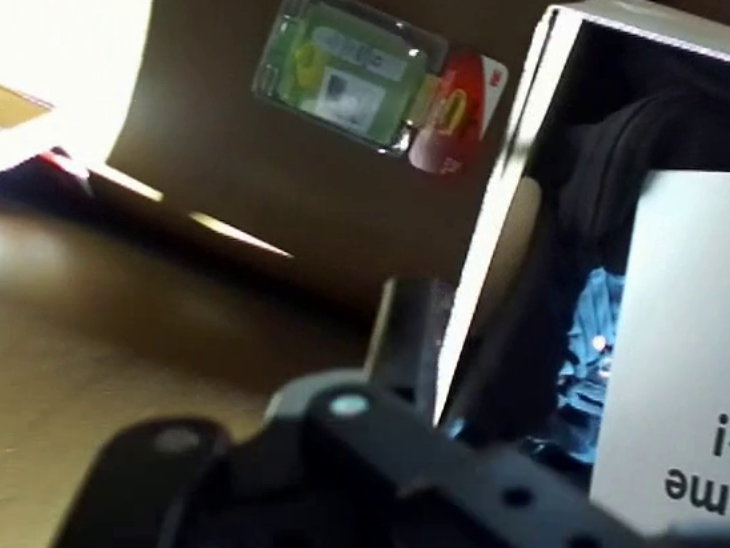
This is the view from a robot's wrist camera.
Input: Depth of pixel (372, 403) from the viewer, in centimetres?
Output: 11.8 centimetres
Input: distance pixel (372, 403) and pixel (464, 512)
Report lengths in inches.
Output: 1.2 inches
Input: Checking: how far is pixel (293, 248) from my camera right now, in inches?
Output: 32.4 inches
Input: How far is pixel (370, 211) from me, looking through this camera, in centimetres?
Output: 78.2 centimetres
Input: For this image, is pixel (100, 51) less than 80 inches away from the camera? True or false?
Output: true
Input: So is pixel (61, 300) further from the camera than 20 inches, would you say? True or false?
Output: true
